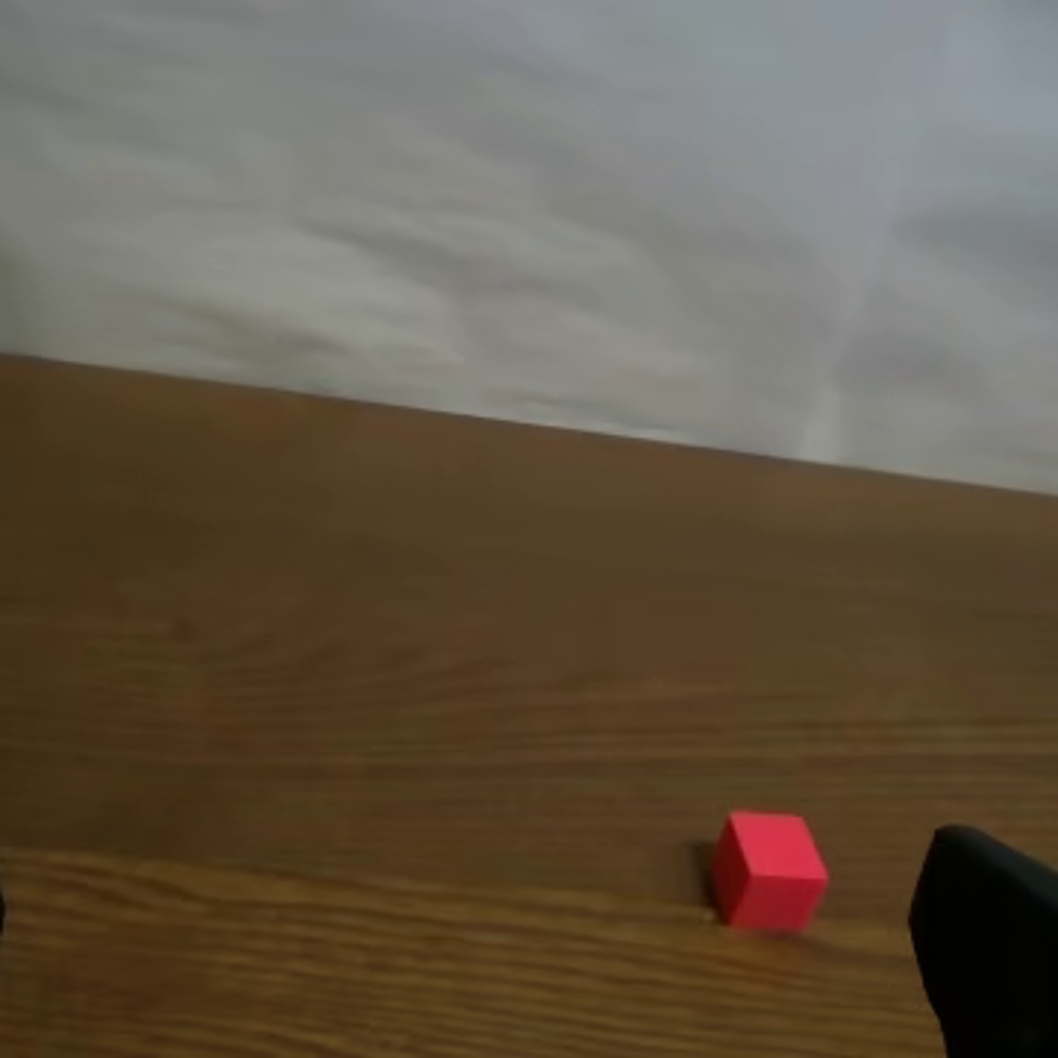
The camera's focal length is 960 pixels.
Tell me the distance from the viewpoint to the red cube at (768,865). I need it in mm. 304 mm.
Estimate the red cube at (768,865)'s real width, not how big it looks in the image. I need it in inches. 1.4 in.
